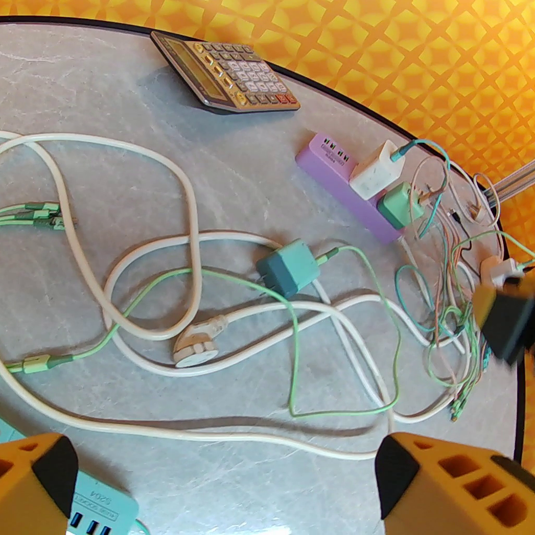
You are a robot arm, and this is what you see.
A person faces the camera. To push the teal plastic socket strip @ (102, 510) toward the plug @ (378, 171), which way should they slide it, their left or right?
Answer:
left
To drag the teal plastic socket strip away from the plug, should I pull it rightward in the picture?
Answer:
no
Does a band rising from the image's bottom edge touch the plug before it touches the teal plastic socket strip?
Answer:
no
